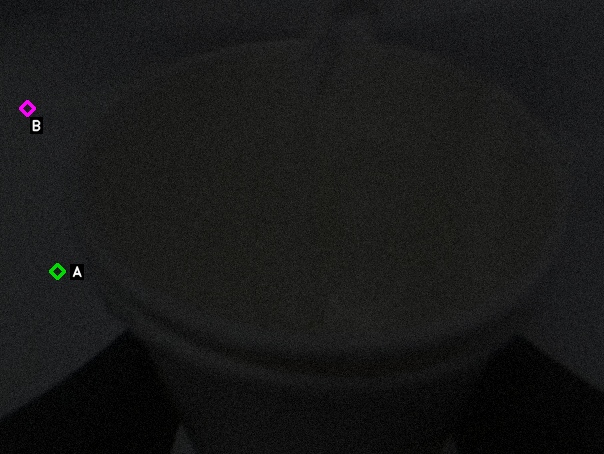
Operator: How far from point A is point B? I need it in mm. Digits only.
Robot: 118
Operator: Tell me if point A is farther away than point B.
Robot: No.
